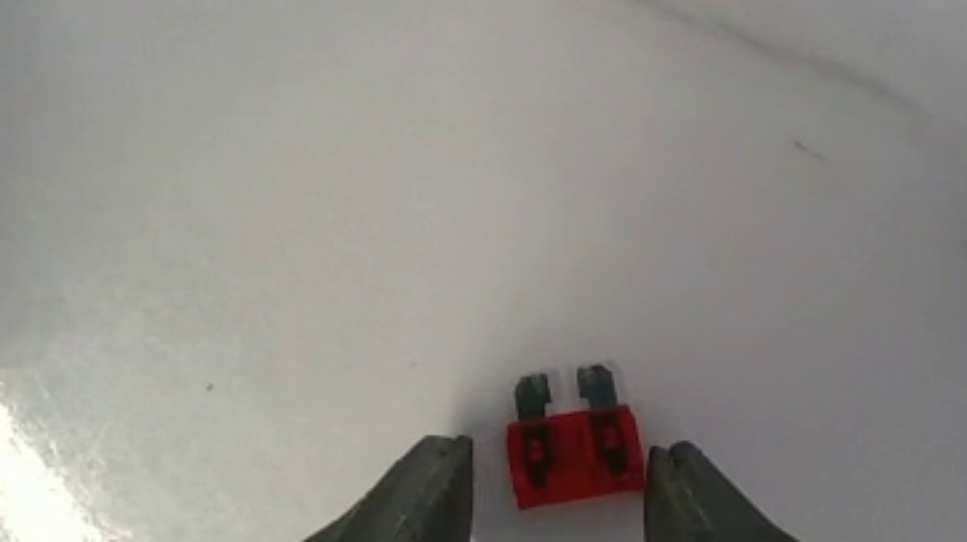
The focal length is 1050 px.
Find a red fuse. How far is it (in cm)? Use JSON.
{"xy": [578, 455], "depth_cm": 14.9}
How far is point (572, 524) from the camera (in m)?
0.153
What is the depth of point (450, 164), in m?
0.144
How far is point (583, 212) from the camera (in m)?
0.145
